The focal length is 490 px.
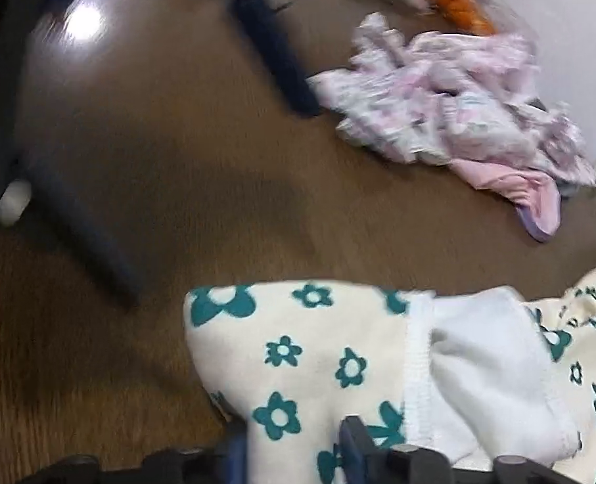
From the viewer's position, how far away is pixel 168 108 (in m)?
0.27

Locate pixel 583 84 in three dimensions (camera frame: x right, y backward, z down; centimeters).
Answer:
(48.9, -72.1, -29.1)

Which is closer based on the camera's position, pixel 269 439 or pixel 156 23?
pixel 269 439

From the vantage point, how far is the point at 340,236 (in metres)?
0.26

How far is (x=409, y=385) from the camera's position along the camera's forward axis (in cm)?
15.0

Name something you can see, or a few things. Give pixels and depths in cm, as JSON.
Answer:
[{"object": "cream flower-print garment", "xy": [332, 364], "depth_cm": 14.8}, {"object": "wooden table", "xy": [36, 338], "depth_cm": 15.4}]

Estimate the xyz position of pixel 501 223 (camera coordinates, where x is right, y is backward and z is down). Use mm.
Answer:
(161, -370, -18)

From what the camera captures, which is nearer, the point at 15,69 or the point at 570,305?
the point at 15,69

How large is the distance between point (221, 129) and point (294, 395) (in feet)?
0.59

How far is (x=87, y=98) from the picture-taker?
242mm

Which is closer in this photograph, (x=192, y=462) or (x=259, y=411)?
(x=192, y=462)

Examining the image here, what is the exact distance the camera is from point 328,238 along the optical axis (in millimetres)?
257

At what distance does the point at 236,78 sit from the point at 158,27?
7.4 centimetres

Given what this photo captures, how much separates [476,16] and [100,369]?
2.891 feet

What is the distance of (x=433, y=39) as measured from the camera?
0.46 m

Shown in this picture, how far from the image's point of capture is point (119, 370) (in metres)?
0.16

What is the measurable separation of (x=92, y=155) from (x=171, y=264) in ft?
0.23

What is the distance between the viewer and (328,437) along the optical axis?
0.438ft
